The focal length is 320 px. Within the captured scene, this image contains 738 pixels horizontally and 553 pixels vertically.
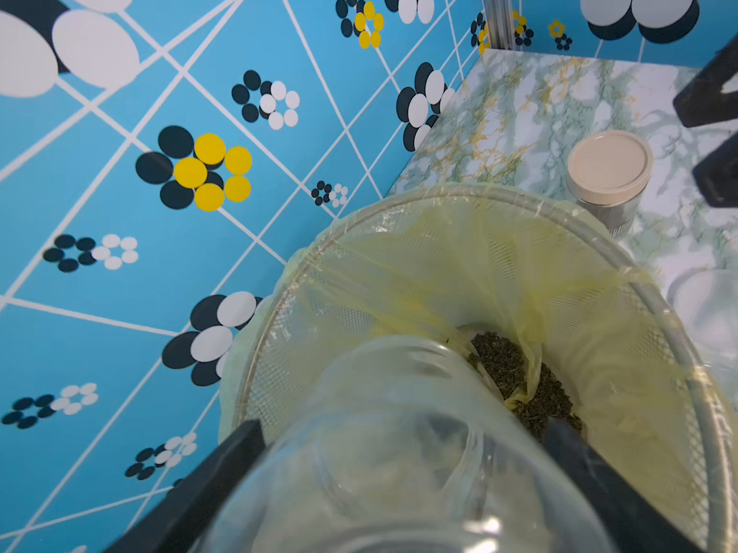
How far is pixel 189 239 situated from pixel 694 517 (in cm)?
48.1

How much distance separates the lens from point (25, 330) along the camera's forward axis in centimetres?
35.6

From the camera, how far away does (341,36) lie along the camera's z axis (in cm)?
42.6

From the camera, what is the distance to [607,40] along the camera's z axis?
515 mm

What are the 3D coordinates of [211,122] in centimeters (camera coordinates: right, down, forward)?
(-17.8, -16.6, 37.3)

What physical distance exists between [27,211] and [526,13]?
79.5 cm

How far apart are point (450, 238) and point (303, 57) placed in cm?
32.1

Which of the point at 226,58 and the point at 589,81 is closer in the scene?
the point at 226,58

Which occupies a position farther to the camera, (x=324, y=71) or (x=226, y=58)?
(x=324, y=71)

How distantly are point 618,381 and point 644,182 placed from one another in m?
0.23

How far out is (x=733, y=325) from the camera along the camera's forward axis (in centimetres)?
31.1

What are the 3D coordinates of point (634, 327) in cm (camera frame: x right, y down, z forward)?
(13.8, 2.5, 15.4)

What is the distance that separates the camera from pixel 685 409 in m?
0.13

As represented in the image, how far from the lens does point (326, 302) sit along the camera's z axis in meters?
0.27

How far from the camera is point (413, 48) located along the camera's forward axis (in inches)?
20.26

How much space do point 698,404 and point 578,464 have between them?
0.305 ft

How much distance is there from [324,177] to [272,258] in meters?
0.15

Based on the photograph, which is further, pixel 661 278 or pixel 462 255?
pixel 661 278

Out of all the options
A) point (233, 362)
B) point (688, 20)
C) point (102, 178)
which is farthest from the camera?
point (688, 20)

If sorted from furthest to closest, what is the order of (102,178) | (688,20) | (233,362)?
(688,20) → (102,178) → (233,362)

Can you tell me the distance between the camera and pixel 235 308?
0.51 meters

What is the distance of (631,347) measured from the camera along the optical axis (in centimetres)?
16.2

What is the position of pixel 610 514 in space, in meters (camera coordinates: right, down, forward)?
(0.051, 0.047, 0.065)
